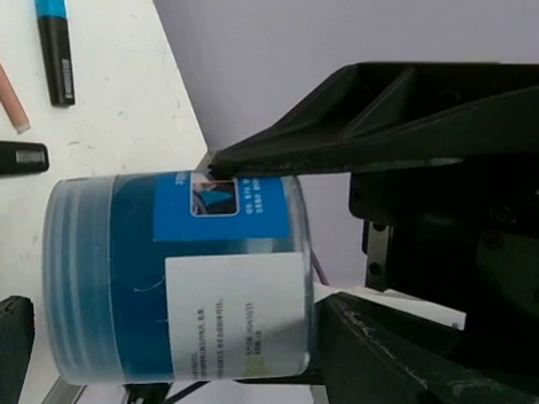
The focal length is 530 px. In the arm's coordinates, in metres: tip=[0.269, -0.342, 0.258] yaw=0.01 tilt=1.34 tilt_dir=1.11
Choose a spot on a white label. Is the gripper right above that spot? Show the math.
White label: at (238, 325)
Spot straight below the gripper: (173, 308)
Gap right in the image ≈ -0.002 m
Gap up in the image ≈ -0.005 m
Image right, in the arm's axes = (cos(yaw), sin(yaw)) = (cos(0.01), sin(0.01)) = (1.000, 0.010)
Image up, in the arm's axes = (-sin(yaw), cos(yaw)) = (-0.010, 1.000)
Move = gap right · image right + gap up · image up = -0.002 · (1.000, 0.010) + (-0.005) · (-0.010, 1.000) = (-0.002, -0.005) m
New position = tip + move = (0.269, -0.342) + (-0.002, -0.005) = (0.267, -0.347) m
Length of the move = √((-0.002)² + (-0.005)²) = 0.005 m
Lined up (within 0.02 m)? 0.005 < 0.02, so yes
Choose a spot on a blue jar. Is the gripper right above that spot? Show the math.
Blue jar: at (179, 274)
Spot straight below the gripper: (173, 308)
Gap right in the image ≈ -0.013 m
Gap up in the image ≈ 0.008 m
Image right, in the arm's axes = (cos(yaw), sin(yaw)) = (cos(0.01), sin(0.01)) = (1.000, 0.010)
Image up, in the arm's axes = (-sin(yaw), cos(yaw)) = (-0.010, 1.000)
Move = gap right · image right + gap up · image up = -0.013 · (1.000, 0.010) + 0.008 · (-0.010, 1.000) = (-0.013, 0.008) m
New position = tip + move = (0.269, -0.342) + (-0.013, 0.008) = (0.256, -0.334) m
Length of the move = √((-0.013)² + 0.008²) = 0.015 m
Lined up (within 0.02 m)? 0.015 < 0.02, so yes
